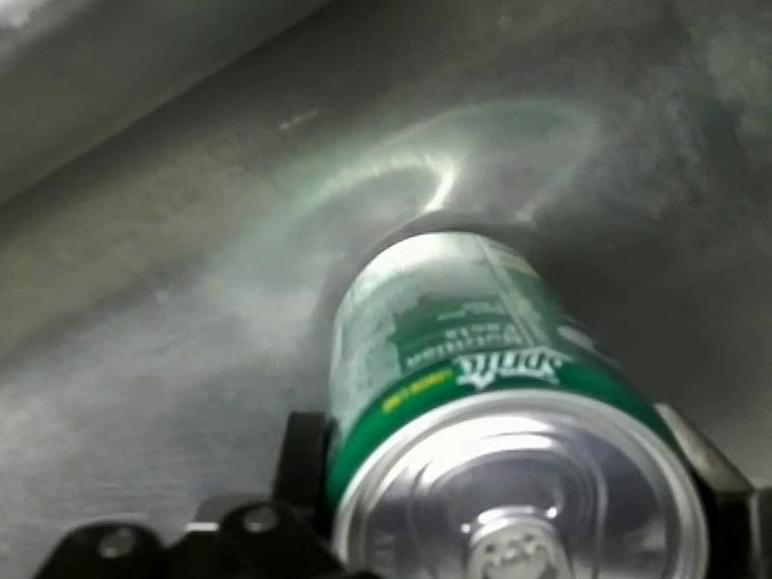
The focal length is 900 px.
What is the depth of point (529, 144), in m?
0.20
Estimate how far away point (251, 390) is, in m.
0.22
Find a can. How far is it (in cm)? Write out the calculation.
Pixel: (516, 501)
Edge pixels: (333, 437), (673, 449)
Apparent span = √((673 - 333)² + (449 - 437)²) = 340 px
Actual span ≈ 5.0 cm
Depth = focal length · actual span / apparent span = 900 · 5.0 / 340 = 13.2 cm
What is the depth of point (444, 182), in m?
0.20
